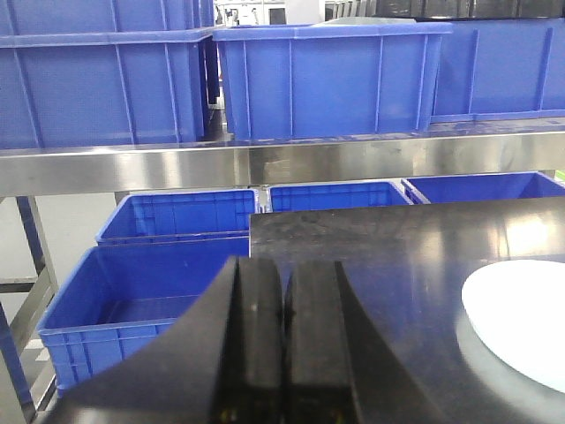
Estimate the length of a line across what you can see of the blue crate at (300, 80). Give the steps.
Real size ≈ 32.0 cm
Opposite edges: (223, 84), (435, 75)
Size in pixels = √((435 - 223)² + (84 - 75)²) = 212 px
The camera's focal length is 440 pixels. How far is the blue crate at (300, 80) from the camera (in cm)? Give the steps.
Depth = focal length × real size / size in pixels = 440 × 32.0 / 212 = 66.4 cm
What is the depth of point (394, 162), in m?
0.631
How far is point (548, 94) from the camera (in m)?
0.787
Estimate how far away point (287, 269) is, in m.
0.497
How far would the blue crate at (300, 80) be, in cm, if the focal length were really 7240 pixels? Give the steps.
Depth = focal length × real size / size in pixels = 7240 × 32.0 / 212 = 1092.8 cm
